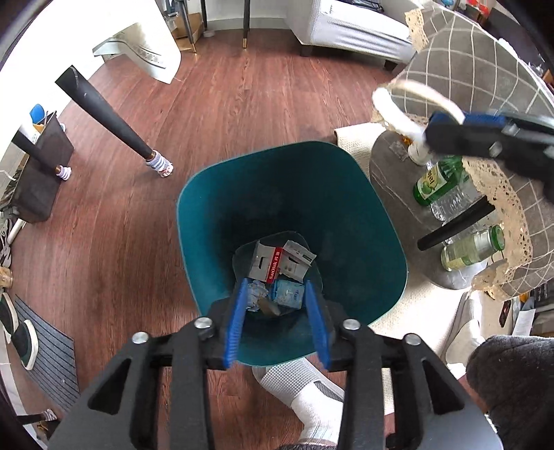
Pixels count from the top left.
**Range to the pale blue packet at (287, 294), in cm?**
43.5 cm.

**Range to the green bottle at (438, 180), in cm?**
33.0 cm.

**Range to the point at (279, 107), in cm?**
66.0 cm.

**Range to the SanDisk card package at (274, 265), in cm?**
43.4 cm.

**Range to the teal trash bin at (215, 215), in cm?**
30.4 cm.

**Range to the point at (303, 200), in cm?**
37.6 cm.

